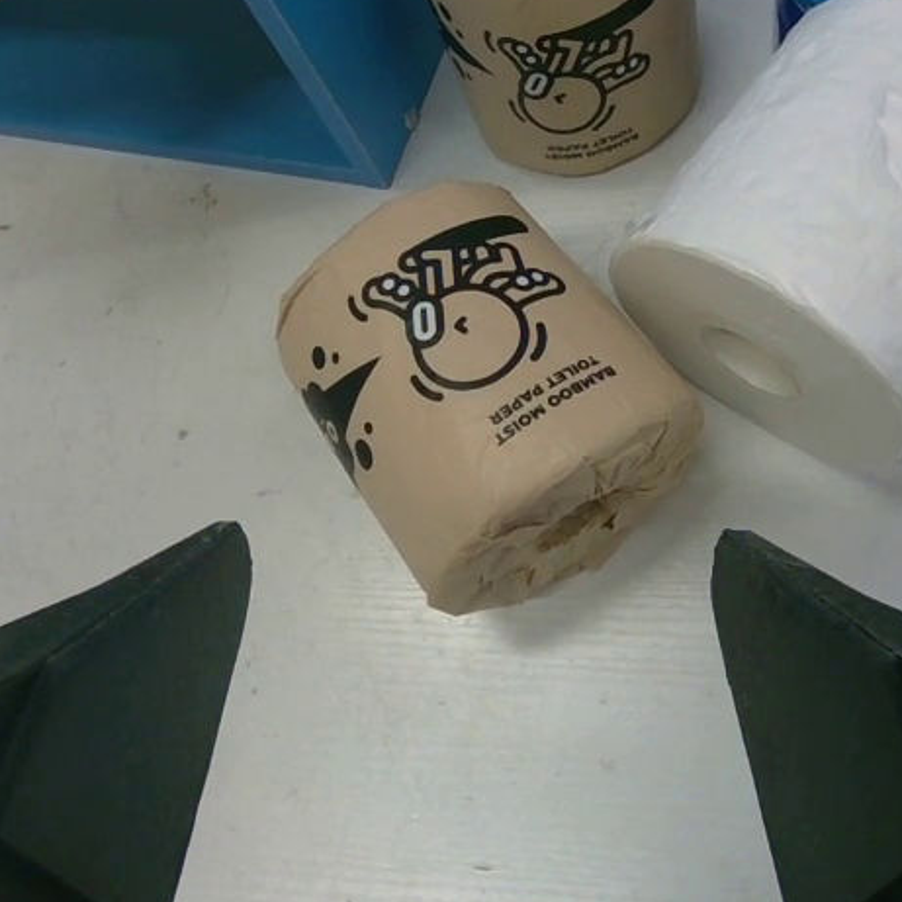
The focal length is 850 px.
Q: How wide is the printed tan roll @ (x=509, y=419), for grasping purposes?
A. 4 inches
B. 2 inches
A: A
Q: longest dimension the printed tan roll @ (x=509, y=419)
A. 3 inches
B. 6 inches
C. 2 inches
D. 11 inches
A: B
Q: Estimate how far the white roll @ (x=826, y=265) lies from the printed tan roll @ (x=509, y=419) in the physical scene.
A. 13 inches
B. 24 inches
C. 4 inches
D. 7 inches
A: C
